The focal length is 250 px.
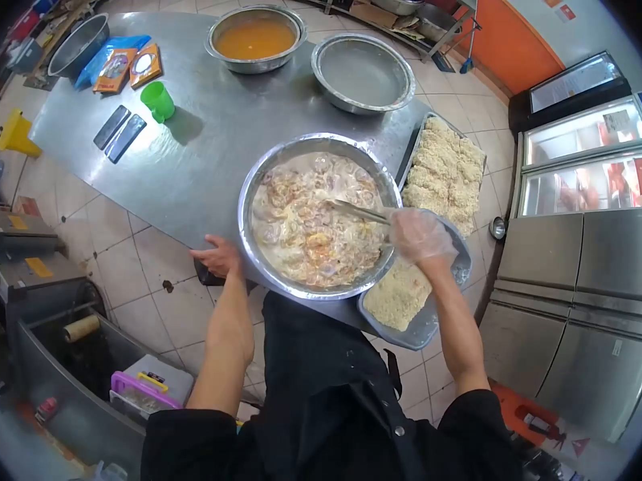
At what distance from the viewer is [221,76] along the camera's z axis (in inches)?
25.06

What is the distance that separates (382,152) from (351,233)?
0.997 ft

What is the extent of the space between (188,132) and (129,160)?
0.736ft

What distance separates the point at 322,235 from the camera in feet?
1.925

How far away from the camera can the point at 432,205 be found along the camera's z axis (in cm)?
63.4

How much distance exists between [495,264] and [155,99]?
2426 millimetres

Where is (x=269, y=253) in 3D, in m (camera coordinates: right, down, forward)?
(-0.120, 0.029, 0.569)

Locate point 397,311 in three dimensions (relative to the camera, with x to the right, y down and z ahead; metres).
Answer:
(0.227, 0.206, 0.679)

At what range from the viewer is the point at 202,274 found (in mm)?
918

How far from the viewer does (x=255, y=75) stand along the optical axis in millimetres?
662

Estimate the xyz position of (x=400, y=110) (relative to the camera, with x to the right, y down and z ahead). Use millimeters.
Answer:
(278, -455, 743)

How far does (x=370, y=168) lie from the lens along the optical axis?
1.906 ft

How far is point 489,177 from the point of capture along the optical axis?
1.954m

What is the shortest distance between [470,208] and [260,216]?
606 millimetres

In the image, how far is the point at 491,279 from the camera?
1762mm

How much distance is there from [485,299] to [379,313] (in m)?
1.653

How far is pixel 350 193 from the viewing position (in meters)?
0.613

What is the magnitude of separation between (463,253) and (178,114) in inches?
38.27
